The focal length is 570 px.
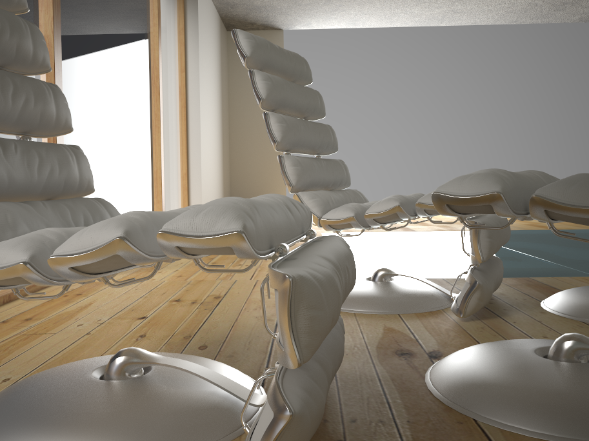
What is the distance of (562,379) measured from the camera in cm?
105

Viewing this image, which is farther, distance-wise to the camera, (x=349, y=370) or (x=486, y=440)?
(x=349, y=370)

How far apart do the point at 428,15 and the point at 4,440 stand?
6.92m

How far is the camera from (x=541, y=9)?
6.72 meters

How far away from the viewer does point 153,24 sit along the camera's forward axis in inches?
168

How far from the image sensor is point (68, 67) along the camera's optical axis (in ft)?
8.86

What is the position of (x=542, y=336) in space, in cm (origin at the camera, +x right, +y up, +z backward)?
(66, -31, -155)

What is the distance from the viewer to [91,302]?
2.09 m

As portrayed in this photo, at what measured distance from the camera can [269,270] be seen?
78 centimetres

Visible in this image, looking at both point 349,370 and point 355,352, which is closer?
point 349,370

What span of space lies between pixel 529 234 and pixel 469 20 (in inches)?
148

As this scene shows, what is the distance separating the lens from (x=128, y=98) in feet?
11.9

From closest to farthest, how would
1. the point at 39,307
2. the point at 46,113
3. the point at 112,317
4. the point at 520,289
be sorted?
the point at 46,113
the point at 112,317
the point at 39,307
the point at 520,289

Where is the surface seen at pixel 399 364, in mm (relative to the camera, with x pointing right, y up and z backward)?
(240, -329, -1323)

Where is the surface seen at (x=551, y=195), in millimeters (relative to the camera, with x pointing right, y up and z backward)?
(404, 39, -902)

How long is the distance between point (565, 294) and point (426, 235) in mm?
2685

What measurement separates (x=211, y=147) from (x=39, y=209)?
502cm

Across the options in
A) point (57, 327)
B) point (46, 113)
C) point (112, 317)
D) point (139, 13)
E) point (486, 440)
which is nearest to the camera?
point (486, 440)

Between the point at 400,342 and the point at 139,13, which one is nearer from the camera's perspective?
the point at 400,342

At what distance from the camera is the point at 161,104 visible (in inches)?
174

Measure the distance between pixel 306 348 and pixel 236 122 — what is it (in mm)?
6916

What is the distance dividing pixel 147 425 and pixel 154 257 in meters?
0.28

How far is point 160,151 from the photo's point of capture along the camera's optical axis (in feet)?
14.4
